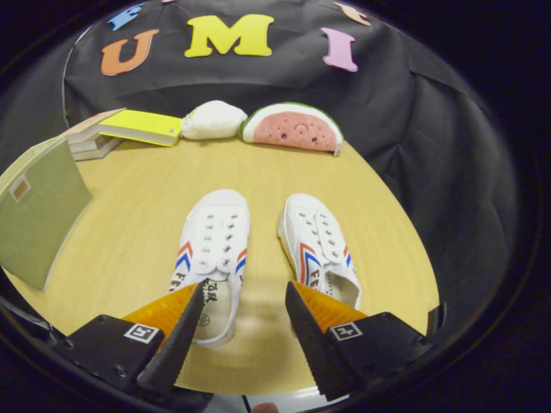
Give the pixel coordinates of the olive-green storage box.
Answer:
[35, 221]

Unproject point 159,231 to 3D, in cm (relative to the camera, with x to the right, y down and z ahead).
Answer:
(-17.1, 4.3, 23.4)

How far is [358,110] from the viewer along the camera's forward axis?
680 millimetres

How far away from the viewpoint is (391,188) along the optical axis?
84.7 cm

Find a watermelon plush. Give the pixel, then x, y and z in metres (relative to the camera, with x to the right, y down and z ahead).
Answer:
[294,129], at (0.058, -0.240, 0.463)

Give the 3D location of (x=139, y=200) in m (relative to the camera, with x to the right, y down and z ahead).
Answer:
(-0.244, -0.015, 0.271)

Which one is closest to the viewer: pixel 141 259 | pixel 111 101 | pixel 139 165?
pixel 141 259

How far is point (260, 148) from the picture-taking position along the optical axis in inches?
19.27

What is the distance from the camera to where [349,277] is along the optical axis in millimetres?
177

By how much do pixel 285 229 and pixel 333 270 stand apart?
0.286 ft

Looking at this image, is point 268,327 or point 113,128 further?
point 113,128

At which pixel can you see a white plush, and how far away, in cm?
(213, 120), 42.3 cm

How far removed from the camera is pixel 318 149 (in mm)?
515

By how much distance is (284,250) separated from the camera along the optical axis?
0.757 ft

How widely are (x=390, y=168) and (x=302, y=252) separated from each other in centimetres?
93.8

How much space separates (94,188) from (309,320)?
1.583 feet

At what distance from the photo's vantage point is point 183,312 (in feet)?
0.288

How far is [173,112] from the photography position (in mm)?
589

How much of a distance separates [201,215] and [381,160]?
977 millimetres

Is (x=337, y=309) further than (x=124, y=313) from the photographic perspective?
No
